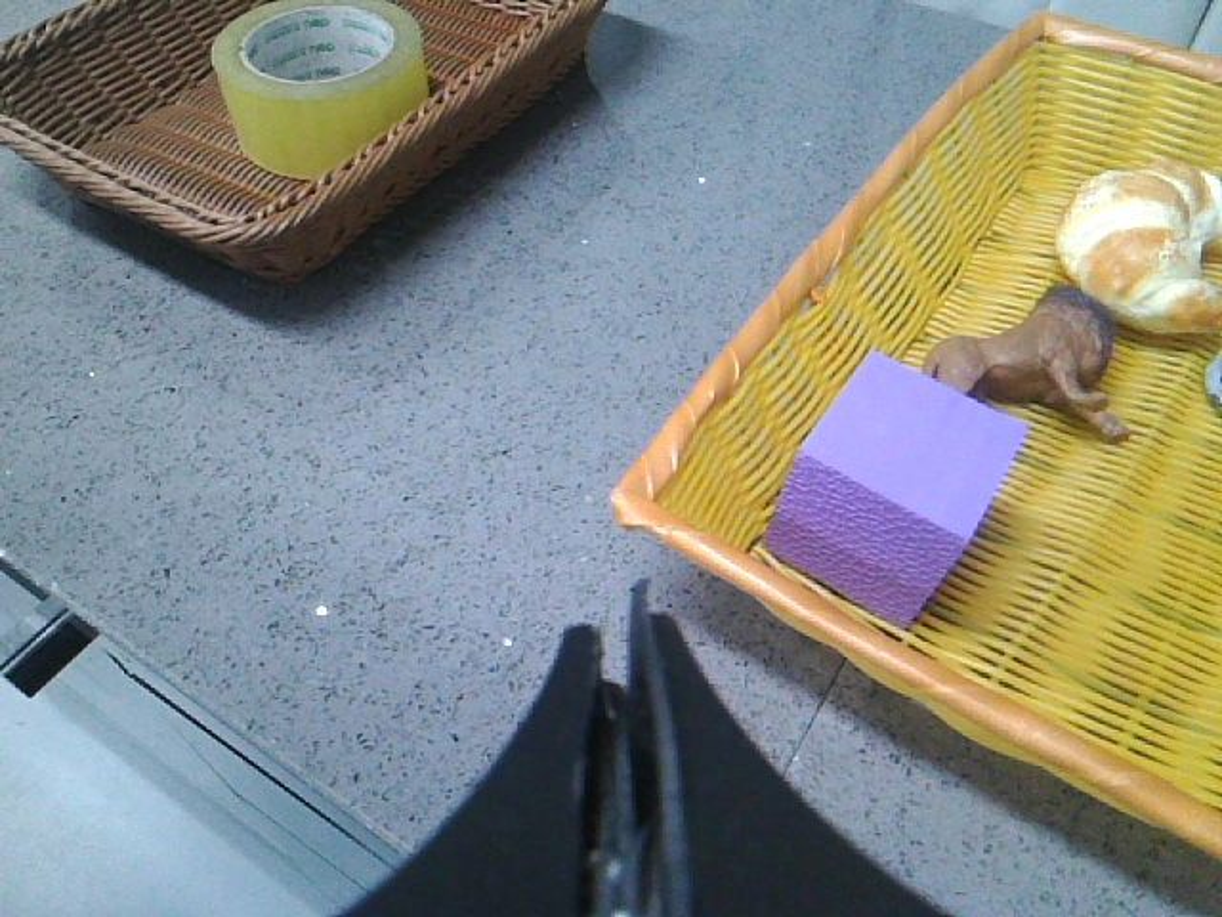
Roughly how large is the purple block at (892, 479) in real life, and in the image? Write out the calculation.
True span ≈ 8.0 cm
Endpoints: (836, 587), (943, 384)
Apparent span = √((943 - 836)² + (587 - 384)²) = 229 px
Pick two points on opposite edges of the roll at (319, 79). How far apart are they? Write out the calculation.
True span ≈ 10.6 cm
Endpoints: (230, 112), (420, 43)
Apparent span = √((420 - 230)² + (112 - 43)²) = 202 px
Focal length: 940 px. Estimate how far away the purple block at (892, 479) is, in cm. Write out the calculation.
Depth = focal length · true span / apparent span = 940 · 8.0 / 229 = 32.8 cm
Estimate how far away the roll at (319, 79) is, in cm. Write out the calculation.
Depth = focal length · true span / apparent span = 940 · 10.6 / 202 = 49.3 cm
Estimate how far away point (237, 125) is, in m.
0.51
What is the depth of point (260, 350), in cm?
45.2
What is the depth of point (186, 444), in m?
0.41
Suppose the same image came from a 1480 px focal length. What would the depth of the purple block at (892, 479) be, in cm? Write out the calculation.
Depth = focal length · true span / apparent span = 1480 · 8.0 / 229 = 51.7 cm
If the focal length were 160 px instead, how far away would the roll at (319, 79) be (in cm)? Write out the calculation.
Depth = focal length · true span / apparent span = 160 · 10.6 / 202 = 8.4 cm
